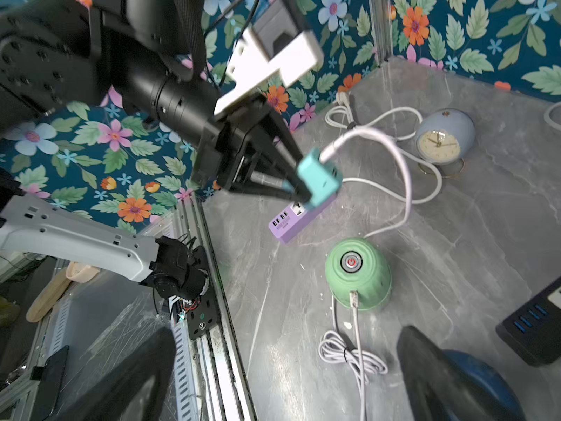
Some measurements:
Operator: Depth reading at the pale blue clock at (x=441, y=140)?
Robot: Depth: 39.9cm.
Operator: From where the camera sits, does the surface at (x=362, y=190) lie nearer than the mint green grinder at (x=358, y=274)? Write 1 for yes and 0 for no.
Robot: 0
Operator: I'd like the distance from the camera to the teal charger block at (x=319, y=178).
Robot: 21.0cm, roughly.
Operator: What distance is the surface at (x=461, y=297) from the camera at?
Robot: It's roughly 33.9cm from the lens.
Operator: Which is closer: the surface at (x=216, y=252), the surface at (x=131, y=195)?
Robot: The surface at (x=216, y=252) sits closer.
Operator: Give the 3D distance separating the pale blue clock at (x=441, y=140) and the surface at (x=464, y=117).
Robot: My estimate is 4.4cm.
